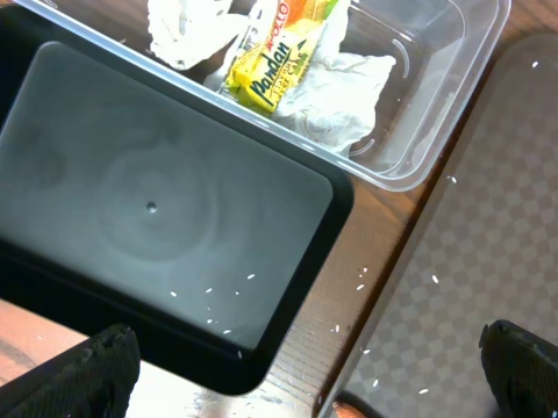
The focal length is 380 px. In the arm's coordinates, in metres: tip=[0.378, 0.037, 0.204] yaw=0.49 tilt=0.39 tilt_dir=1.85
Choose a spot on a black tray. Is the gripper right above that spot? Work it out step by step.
Black tray: pixel (145, 201)
Where the gripper would land: (283, 231)
Error right in the image ≈ -0.109 m
Error up in the image ≈ 0.024 m
Image right, in the arm's axes = (cos(yaw), sin(yaw)) = (cos(0.49), sin(0.49)) = (0.882, 0.471)
Image up, in the arm's axes = (-sin(yaw), cos(yaw)) = (-0.471, 0.882)
Move = error right * image right + error up * image up = -0.109 * (0.882, 0.471) + 0.024 * (-0.471, 0.882) = (-0.107, -0.030) m
New position = tip + move = (0.378, 0.037) + (-0.107, -0.030) = (0.271, 0.007) m
Distance to move = sqrt((-0.107)^2 + (-0.030)^2) = 0.111 m
Lined up (within 0.02 m)? 0.111 >= 0.02, so no
